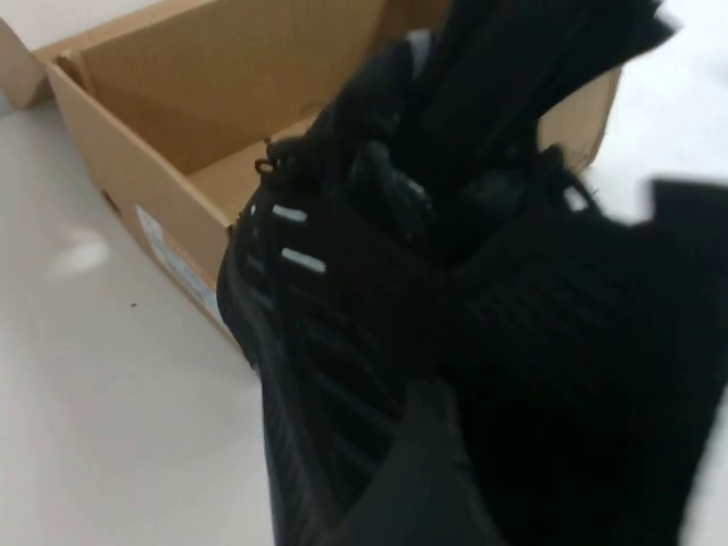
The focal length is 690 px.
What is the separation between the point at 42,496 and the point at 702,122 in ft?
1.809

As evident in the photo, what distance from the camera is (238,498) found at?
0.363 meters

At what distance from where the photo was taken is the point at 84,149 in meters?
0.458

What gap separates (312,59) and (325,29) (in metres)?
0.026

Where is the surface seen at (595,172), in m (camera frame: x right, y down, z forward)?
(0.181, -0.089, 0.533)

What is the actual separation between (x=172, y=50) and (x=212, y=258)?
0.193 metres

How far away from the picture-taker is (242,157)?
557 mm

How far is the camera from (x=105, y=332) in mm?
442

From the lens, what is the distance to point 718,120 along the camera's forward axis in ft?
1.883

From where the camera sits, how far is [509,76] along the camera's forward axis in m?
0.170

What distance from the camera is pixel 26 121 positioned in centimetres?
60.1

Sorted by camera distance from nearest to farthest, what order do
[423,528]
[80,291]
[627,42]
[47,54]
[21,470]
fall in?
[423,528] → [627,42] → [21,470] → [80,291] → [47,54]

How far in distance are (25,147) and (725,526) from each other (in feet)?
1.850

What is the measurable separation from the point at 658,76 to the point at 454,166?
0.521 m

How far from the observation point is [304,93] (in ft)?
1.884

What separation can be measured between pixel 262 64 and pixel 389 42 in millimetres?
131

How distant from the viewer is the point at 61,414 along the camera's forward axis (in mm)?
402

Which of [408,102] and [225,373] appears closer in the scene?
[408,102]

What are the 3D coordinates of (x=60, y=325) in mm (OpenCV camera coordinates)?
(-192, 24, 447)

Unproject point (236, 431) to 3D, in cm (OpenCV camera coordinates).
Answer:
(-7.0, 8.1, 39.0)

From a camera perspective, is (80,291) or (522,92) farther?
(80,291)

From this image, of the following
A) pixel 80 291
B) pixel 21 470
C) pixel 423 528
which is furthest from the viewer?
pixel 80 291
